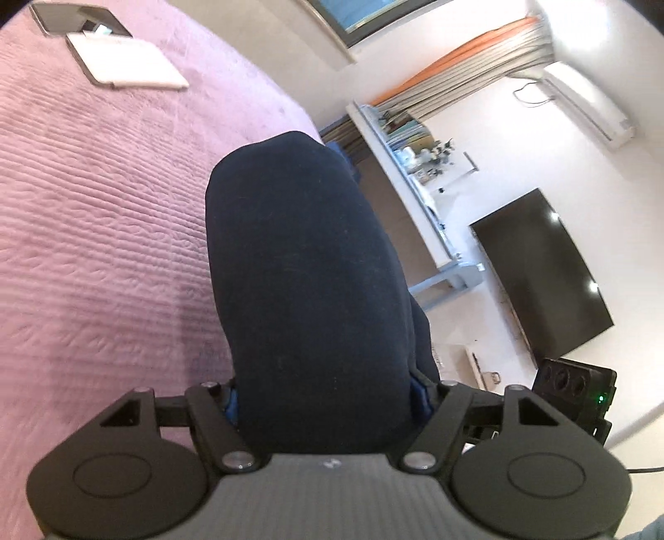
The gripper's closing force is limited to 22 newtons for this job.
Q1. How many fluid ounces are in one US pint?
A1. 16 fluid ounces

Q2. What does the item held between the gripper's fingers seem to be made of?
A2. It seems to be made of soft, dark cloth.

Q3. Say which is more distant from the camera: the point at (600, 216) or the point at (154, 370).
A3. point at (600, 216)

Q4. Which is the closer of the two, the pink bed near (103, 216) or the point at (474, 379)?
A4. pink bed near (103, 216)

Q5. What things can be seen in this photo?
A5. There is a gripper, dark fabric, a pink bed cover, two flat phone-like objects, a desk, a curtain, a window, a wall-mounted screen and an air conditioner.

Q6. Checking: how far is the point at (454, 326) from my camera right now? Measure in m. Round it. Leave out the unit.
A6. 1.8

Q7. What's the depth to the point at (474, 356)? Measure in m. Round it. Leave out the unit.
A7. 1.7

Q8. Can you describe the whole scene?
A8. A gripper holds up a bundle of dark fabric beside a bed with a pink cover. Two flat, phone-like objects lie on the bed. Behind it are a cluttered white desk, a curtain, a wall-mounted screen and an air conditioner on pale walls.

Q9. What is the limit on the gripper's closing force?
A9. 22 newtons

